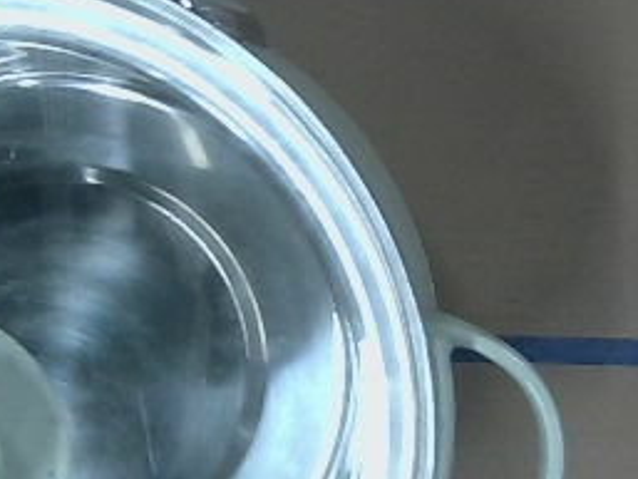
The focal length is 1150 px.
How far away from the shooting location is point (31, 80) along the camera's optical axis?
357mm

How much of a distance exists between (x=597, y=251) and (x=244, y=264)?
132mm

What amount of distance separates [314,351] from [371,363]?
81mm

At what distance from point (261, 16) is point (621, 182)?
0.14m

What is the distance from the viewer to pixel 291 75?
31.8 centimetres

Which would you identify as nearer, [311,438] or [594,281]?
[311,438]

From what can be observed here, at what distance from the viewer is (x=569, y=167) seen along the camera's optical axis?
0.42 metres

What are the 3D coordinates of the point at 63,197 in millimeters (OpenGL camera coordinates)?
(-86, 14, -386)

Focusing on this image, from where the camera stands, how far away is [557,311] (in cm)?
42.1

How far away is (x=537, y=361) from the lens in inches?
16.64

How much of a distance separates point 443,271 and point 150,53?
0.16m

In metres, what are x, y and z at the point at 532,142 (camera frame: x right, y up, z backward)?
(0.078, 0.035, -0.416)

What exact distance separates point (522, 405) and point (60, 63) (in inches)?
8.13

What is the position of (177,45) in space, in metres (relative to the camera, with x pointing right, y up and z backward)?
(-0.037, 0.050, -0.298)

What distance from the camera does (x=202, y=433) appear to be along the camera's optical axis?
0.40 m

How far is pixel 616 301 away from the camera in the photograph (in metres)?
0.42

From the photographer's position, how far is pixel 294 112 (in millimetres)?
293

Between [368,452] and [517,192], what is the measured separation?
0.485 ft

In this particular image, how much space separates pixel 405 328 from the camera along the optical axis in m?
0.29

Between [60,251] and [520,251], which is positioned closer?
[60,251]

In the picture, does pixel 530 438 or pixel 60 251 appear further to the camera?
pixel 530 438
